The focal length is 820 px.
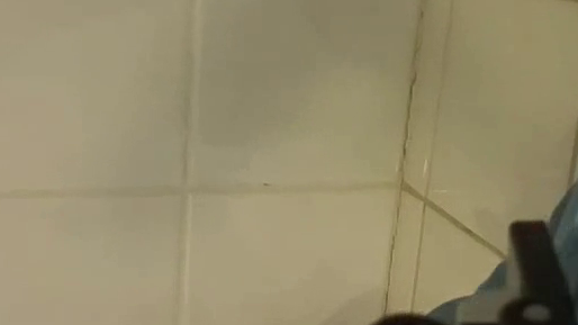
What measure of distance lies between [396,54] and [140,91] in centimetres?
12.8

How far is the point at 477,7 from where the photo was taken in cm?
37.1

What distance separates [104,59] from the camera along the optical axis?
375 millimetres

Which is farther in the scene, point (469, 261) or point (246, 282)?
point (246, 282)

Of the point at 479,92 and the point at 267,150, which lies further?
the point at 267,150

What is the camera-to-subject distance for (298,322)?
18.04 inches

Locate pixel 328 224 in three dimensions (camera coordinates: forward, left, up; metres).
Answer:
(0.443, -0.022, -0.033)

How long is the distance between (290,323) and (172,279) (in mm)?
73

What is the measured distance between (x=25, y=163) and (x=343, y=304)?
0.183m

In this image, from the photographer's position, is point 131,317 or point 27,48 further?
point 131,317

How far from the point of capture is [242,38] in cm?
39.3

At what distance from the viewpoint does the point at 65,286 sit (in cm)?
40.5

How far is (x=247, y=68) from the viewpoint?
1.309 ft

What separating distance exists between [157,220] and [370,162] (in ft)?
0.367

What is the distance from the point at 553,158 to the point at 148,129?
0.184 meters

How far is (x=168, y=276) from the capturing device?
42.2cm

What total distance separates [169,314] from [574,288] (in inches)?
11.87

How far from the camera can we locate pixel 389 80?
0.425 m

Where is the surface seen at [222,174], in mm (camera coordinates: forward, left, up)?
(412, 31, -6)

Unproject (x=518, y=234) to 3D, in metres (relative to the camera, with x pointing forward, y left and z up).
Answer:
(0.157, -0.045, -0.014)

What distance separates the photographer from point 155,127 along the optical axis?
39.4cm
